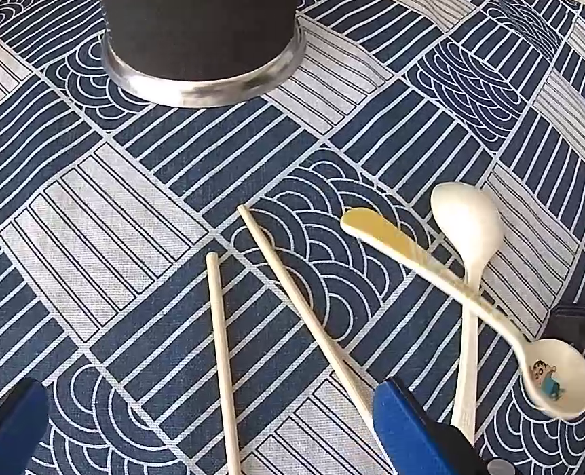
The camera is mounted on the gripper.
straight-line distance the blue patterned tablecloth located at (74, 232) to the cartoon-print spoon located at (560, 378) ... 23.5 cm
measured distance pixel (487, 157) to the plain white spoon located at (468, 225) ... 6.1 cm
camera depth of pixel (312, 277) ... 17.7 cm
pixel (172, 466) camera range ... 13.8 cm
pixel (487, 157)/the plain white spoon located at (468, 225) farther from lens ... pixel (487, 157)
